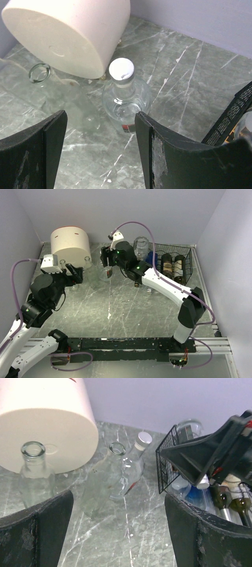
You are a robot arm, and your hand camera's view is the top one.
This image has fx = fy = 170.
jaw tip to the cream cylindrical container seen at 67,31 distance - 0.199 m
